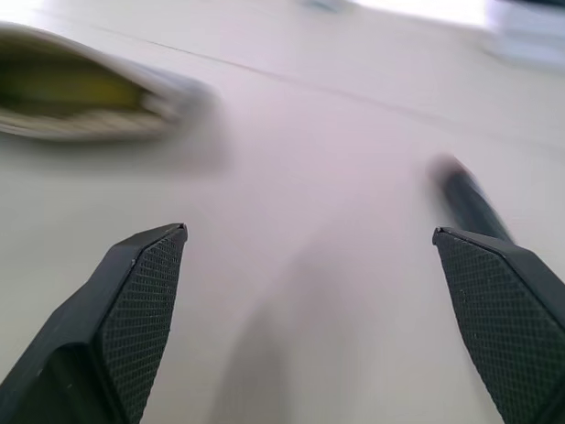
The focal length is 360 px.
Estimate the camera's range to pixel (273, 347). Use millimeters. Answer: About 117 mm.
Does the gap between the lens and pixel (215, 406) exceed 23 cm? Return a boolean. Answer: False
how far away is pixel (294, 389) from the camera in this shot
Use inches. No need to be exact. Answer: About 4 in.
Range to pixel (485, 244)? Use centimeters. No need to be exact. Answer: About 8 cm.
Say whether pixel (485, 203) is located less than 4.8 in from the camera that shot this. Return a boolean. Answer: False
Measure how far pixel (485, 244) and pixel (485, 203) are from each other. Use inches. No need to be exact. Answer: About 5 in.
